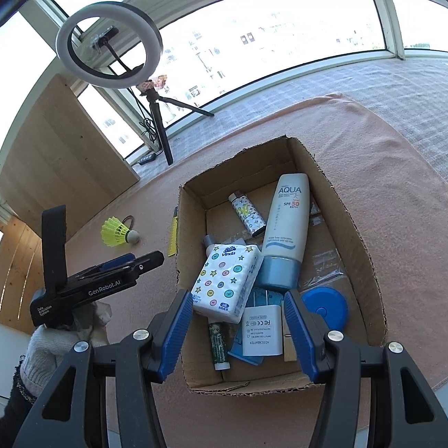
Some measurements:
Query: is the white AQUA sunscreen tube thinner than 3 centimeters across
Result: Nope
